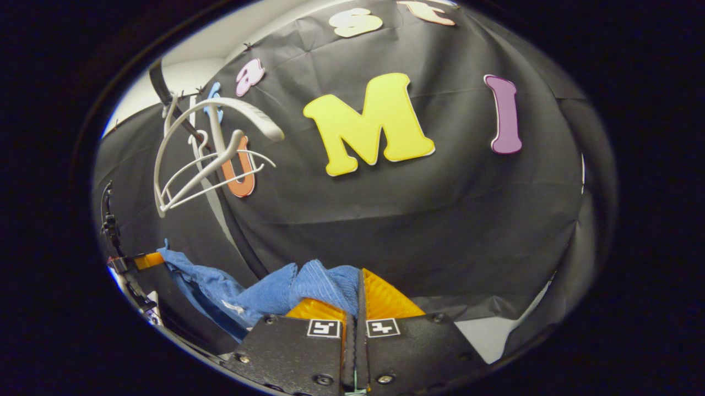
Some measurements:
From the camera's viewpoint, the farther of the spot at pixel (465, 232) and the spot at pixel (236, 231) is the spot at pixel (236, 231).
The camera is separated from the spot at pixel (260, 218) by 77.3 centimeters.
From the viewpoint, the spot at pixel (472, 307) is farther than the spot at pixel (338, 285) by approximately 52.8 centimeters.
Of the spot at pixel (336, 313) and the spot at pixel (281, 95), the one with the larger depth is the spot at pixel (281, 95).
